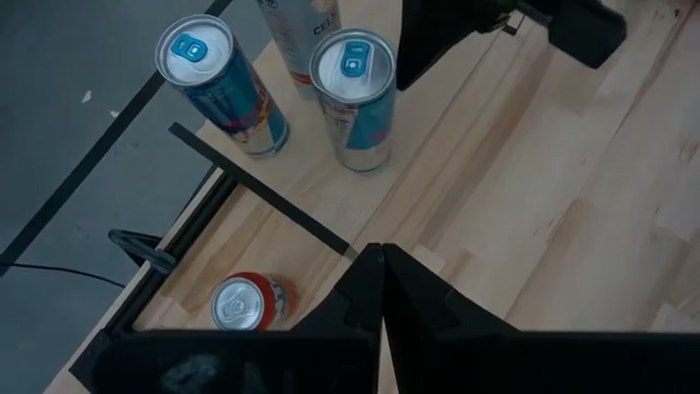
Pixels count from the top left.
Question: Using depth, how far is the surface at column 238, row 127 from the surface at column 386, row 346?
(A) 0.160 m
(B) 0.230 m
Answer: (B) 0.230 m

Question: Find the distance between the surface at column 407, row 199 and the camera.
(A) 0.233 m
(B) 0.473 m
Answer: (B) 0.473 m

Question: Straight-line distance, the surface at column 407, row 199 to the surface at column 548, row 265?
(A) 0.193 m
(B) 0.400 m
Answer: (A) 0.193 m

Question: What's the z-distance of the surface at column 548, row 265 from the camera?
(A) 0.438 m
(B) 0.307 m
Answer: (A) 0.438 m

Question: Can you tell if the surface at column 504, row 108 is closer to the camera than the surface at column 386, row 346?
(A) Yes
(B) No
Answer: (B) No

